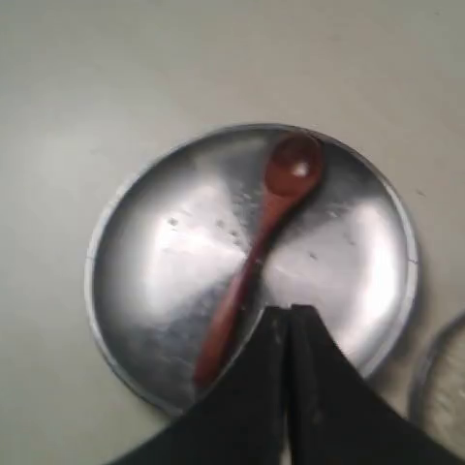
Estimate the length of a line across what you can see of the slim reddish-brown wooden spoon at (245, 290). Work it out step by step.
True size ≈ 17.0 cm
Endpoints: (208, 384), (308, 135)
Apparent size = √((308 - 208)² + (384 - 135)²) = 268 px
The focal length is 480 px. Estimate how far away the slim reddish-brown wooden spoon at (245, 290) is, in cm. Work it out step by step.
Depth = focal length × true size / apparent size = 480 × 17.0 / 268 = 30.4 cm
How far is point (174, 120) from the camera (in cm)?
35.6
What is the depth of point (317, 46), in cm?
39.0
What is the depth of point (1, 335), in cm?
28.6
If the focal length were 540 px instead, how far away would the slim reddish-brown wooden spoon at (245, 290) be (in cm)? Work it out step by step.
Depth = focal length × true size / apparent size = 540 × 17.0 / 268 = 34.3 cm
